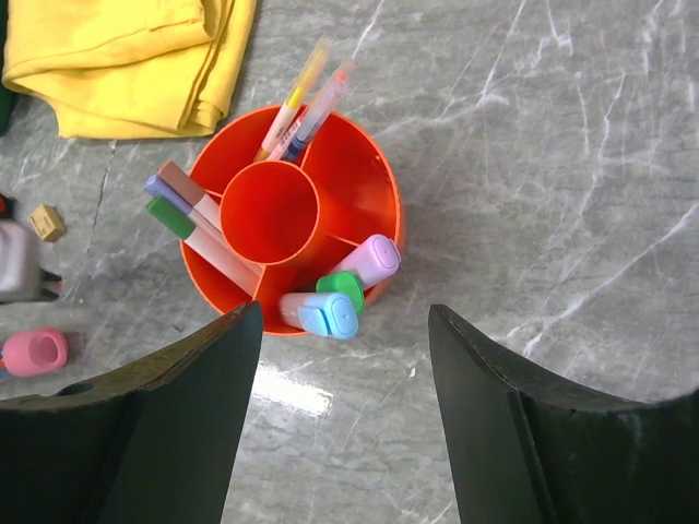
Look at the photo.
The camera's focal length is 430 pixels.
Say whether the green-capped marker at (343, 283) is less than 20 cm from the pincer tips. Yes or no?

Yes

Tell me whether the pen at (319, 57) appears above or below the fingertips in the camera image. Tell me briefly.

The pen at (319, 57) appears above the fingertips in the camera image.

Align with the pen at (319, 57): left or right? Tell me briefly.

For alignment with the pen at (319, 57), the direction of travel is left.

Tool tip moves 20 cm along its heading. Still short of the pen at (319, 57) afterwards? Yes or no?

No

